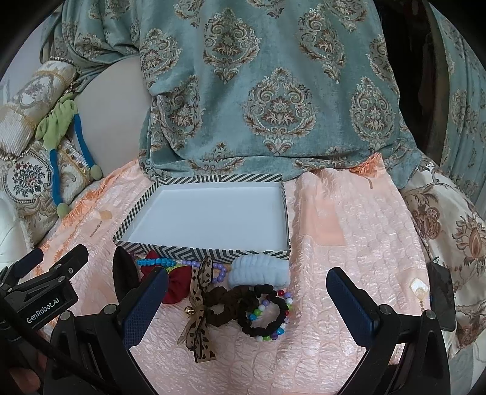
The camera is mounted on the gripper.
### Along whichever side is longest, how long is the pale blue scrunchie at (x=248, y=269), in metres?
roughly 0.081 metres

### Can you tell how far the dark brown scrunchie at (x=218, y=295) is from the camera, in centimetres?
roughly 23.3 centimetres

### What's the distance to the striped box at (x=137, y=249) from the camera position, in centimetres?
roughly 29.7 centimetres

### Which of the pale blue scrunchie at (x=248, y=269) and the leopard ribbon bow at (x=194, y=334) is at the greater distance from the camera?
the pale blue scrunchie

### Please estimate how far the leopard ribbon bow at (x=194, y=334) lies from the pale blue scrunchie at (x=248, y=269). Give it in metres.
roughly 0.111 metres

